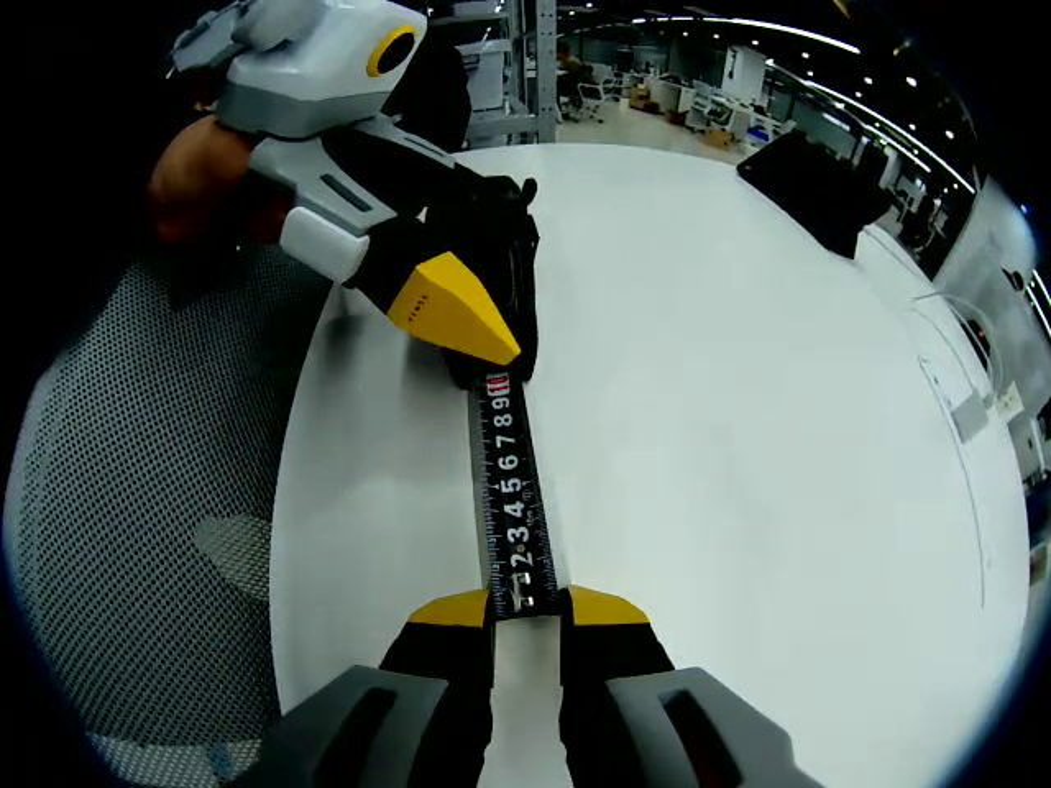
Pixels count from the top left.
Prompt: would the black tape measure at (523, 583) be more than 1 centimetre across
A) Yes B) No
Response: A

